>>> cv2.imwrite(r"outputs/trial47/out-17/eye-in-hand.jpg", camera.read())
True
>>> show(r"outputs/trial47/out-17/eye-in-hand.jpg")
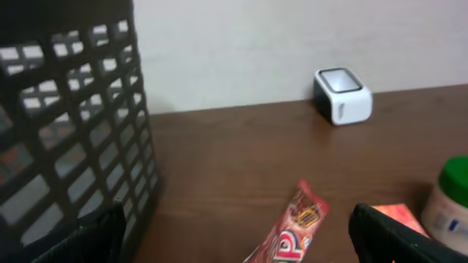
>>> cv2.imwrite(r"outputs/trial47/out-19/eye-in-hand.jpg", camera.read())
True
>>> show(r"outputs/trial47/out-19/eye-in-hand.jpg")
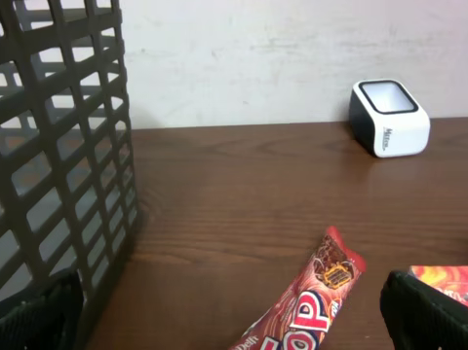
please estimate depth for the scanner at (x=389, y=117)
I'd say 45.7 cm.
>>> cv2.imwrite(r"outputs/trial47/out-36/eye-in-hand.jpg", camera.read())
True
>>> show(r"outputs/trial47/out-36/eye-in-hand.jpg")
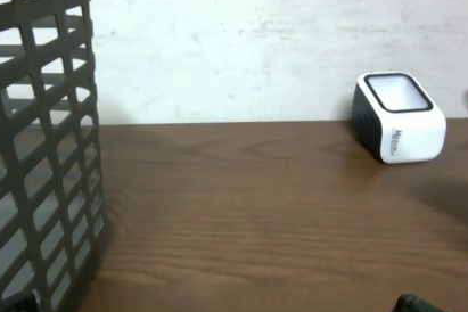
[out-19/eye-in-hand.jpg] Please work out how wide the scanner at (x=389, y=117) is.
Maybe 12.5 cm.
